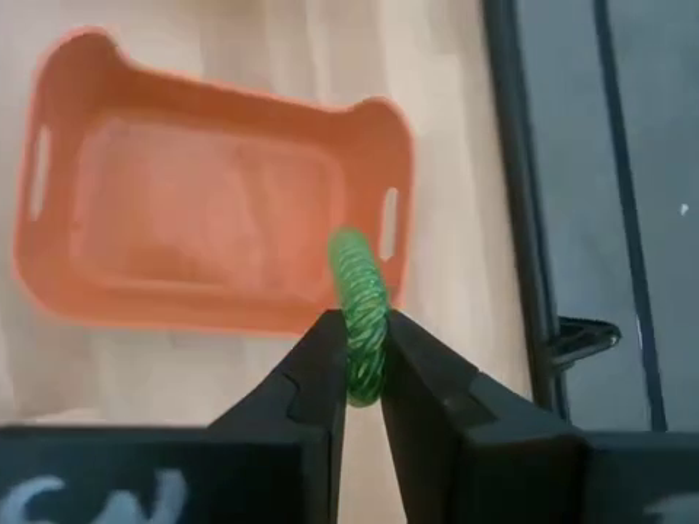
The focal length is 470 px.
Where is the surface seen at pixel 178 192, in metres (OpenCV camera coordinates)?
(-0.115, -0.046, 0.309)

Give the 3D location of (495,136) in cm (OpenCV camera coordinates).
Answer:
(13.2, -11.5, 44.0)

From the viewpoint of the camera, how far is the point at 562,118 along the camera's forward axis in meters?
1.597

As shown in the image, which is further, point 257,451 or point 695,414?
point 695,414

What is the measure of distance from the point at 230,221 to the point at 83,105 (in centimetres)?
11.4

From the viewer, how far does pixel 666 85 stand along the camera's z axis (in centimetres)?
183.5

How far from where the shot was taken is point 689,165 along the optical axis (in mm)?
1864

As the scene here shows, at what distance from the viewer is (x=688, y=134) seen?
1.876m

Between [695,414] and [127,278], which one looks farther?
[695,414]

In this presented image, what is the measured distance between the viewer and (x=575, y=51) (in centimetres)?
164.5

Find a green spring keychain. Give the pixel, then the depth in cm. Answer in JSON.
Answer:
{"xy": [357, 304], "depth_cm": 10.7}

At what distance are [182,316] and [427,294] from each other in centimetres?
20.0

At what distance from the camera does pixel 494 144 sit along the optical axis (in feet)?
1.441

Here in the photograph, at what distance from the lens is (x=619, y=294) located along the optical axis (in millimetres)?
1658

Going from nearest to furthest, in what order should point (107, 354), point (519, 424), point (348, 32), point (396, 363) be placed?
point (519, 424) < point (396, 363) < point (107, 354) < point (348, 32)

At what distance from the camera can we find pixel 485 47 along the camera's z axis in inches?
17.29

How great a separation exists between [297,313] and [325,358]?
10.34 inches

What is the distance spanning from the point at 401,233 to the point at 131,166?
0.185m
